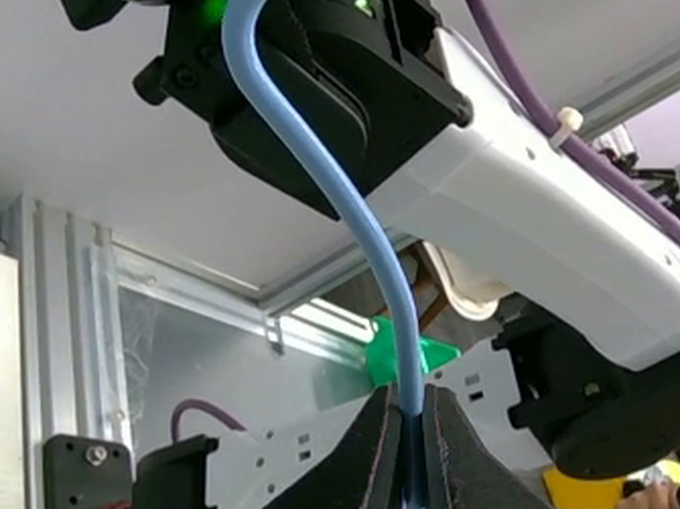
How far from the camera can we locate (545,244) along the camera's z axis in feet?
0.968

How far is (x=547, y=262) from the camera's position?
0.303 m

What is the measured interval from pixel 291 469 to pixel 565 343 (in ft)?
0.550

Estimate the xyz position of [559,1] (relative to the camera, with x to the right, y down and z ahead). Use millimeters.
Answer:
(170, -196, 612)

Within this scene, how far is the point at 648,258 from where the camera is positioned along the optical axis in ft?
1.031

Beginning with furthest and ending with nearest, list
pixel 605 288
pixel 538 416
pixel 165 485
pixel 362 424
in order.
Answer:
pixel 165 485
pixel 538 416
pixel 605 288
pixel 362 424

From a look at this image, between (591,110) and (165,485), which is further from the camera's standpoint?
(591,110)

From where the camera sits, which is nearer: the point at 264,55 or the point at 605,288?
the point at 264,55

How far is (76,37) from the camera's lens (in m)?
0.566

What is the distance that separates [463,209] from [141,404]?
1.541ft

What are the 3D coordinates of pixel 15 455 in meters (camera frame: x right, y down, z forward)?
(-0.221, 0.138, 0.559)

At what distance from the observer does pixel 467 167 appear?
256mm

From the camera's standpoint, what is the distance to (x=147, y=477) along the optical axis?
493 mm

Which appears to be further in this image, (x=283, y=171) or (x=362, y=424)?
(x=283, y=171)

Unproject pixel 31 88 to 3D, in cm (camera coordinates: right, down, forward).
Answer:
(-21.6, -11.7, 59.3)

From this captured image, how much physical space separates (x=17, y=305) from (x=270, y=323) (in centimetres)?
30.5

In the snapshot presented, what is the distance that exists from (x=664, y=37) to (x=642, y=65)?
31 millimetres

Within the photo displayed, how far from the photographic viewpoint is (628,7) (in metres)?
0.633

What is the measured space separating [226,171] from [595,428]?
1.424 ft

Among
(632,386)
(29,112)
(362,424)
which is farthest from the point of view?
(29,112)

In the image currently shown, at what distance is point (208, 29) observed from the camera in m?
0.216

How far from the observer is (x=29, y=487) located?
21.85 inches

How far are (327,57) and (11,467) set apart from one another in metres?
0.443
